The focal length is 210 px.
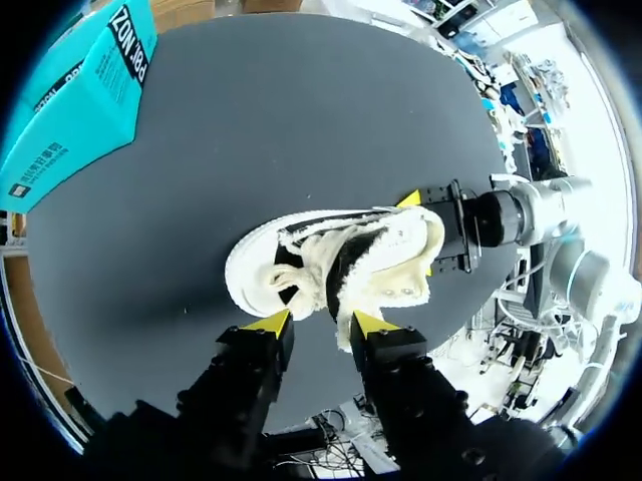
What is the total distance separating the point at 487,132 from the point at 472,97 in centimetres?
11.8

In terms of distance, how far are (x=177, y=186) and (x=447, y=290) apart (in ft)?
1.422

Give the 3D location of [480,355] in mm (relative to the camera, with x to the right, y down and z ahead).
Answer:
(1847, 1402, 1659)

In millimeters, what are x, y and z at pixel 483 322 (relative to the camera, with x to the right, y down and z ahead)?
(1362, 739, 1311)

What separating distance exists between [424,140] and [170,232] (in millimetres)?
396

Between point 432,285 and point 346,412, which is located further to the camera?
point 346,412

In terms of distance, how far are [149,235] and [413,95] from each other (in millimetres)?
468

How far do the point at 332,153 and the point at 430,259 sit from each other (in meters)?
0.181

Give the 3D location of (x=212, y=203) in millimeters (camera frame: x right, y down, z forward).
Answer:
(-120, -34, 207)

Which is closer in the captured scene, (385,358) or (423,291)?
(385,358)

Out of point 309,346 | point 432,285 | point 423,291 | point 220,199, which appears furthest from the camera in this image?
point 432,285

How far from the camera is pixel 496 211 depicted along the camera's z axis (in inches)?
7.07

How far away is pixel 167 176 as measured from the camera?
188mm

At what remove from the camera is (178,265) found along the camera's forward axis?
192 mm

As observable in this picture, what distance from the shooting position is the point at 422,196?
0.262 meters

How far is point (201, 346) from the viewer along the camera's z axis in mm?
196

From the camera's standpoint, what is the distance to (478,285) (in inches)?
14.20

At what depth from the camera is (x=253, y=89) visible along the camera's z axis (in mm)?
218

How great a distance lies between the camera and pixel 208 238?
0.205 m

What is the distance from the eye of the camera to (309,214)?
20.5cm

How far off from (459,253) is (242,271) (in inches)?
10.93

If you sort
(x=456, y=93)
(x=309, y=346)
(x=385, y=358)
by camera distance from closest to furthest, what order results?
(x=385, y=358) → (x=309, y=346) → (x=456, y=93)

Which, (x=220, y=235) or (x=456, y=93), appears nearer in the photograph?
(x=220, y=235)
